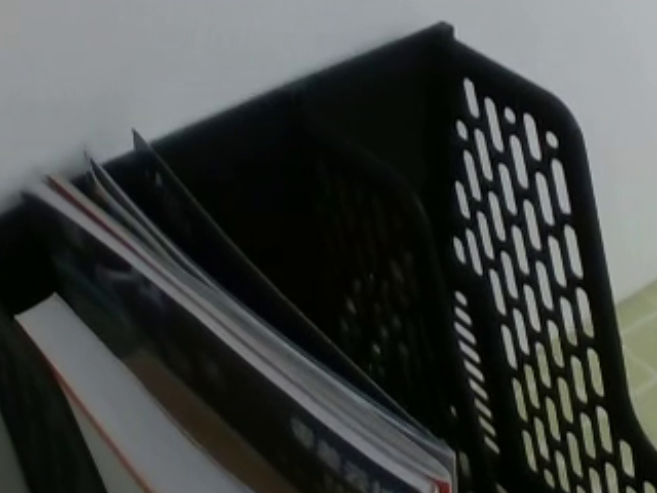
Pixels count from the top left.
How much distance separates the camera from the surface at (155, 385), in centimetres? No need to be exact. 44
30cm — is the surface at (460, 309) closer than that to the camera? No
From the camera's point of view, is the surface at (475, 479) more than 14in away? Yes
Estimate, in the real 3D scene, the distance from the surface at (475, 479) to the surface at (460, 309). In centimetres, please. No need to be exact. 10
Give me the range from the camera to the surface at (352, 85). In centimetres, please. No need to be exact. 54
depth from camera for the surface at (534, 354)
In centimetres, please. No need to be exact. 62
